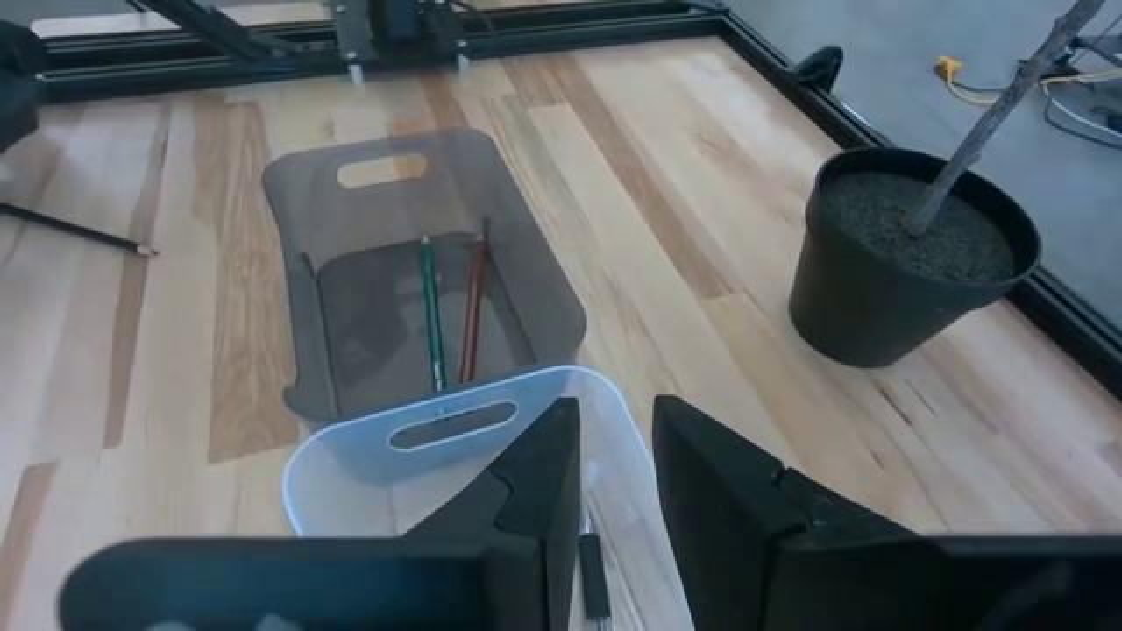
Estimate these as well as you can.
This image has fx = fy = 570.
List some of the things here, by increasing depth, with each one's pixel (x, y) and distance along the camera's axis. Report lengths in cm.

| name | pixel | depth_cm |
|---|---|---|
| black pen | [595, 591] | 25.9 |
| clear plastic bin | [381, 474] | 28.1 |
| black plant pot | [854, 305] | 33.0 |
| green pencil | [435, 349] | 35.2 |
| gray plastic bin | [353, 274] | 39.1 |
| brown pencil | [477, 272] | 39.8 |
| yellow cable connector | [947, 67] | 260.6 |

